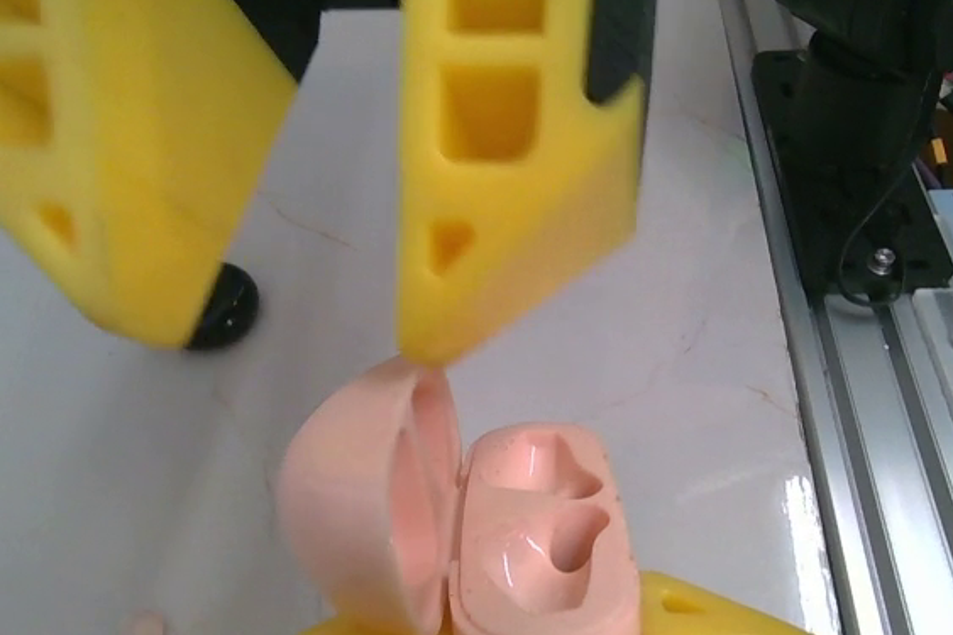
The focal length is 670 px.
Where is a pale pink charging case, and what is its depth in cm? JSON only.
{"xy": [539, 568], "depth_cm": 7.6}
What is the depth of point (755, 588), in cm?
24.7
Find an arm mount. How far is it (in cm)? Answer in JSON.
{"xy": [864, 110], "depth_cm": 31.7}
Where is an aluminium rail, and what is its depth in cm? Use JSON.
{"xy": [948, 347], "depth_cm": 30.3}
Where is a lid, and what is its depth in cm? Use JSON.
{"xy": [363, 508], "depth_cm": 6.2}
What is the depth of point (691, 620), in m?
0.07
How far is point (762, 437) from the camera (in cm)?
28.2
